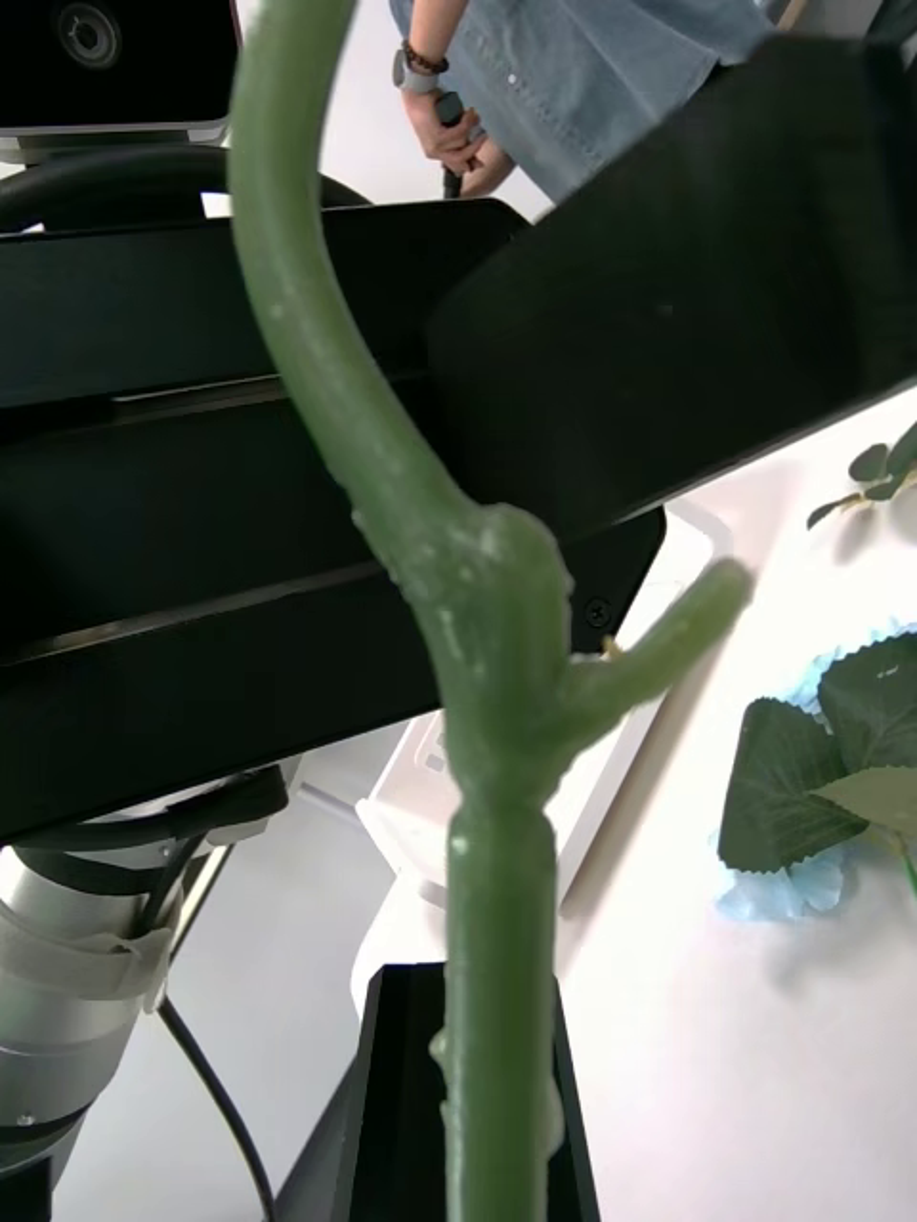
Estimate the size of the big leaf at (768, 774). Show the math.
True span ≈ 7.8 cm
Edges: (745, 711), (800, 859)
Span in the image = √((800 − 745)² + (859 − 711)²) = 158 px
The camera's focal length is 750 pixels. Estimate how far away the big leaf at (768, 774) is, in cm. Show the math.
Distance = focal length × true span ÷ span in the image = 750 × 7.8 ÷ 158 = 37.0 cm
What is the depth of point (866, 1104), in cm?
31.3
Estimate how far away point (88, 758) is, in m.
0.093
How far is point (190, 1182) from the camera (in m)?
2.340
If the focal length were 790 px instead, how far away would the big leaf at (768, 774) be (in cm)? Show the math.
Distance = focal length × true span ÷ span in the image = 790 × 7.8 ÷ 158 = 39.0 cm
